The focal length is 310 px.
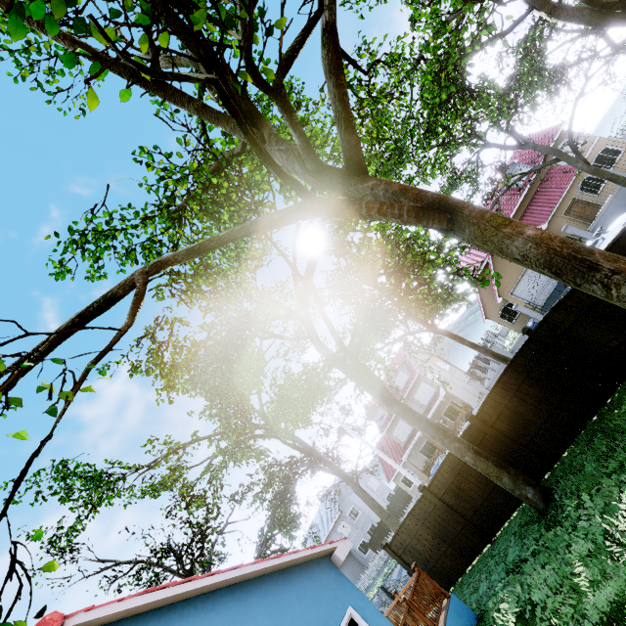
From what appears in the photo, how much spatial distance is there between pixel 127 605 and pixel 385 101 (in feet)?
37.7

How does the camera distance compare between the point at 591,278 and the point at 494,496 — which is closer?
the point at 591,278

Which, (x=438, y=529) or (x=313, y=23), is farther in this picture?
(x=438, y=529)

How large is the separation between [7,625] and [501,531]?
12648mm

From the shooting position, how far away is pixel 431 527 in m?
11.5

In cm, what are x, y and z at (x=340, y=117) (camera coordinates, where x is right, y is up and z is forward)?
(39, 275, 441)

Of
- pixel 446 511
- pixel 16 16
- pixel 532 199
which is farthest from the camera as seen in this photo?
pixel 532 199

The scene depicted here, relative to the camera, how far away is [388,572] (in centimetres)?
2631

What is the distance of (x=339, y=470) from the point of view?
2894 centimetres

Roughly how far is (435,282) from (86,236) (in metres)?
6.85

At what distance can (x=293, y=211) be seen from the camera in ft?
14.0

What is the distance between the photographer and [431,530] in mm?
11461

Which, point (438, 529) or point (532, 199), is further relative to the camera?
point (532, 199)

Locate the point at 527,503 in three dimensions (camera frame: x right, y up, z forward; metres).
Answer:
(5.90, -5.23, 8.60)

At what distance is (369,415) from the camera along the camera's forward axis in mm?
34906

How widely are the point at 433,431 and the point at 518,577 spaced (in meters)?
3.68

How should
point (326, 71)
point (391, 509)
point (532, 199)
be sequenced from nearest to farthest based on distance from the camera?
point (326, 71)
point (532, 199)
point (391, 509)

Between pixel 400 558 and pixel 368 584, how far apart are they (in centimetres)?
2718

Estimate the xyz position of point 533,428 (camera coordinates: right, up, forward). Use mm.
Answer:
(6650, -3495, 9438)

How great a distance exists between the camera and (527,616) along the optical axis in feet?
21.1

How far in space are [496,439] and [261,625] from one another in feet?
26.8

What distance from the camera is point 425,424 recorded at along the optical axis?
998 centimetres

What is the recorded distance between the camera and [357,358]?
35.5 feet
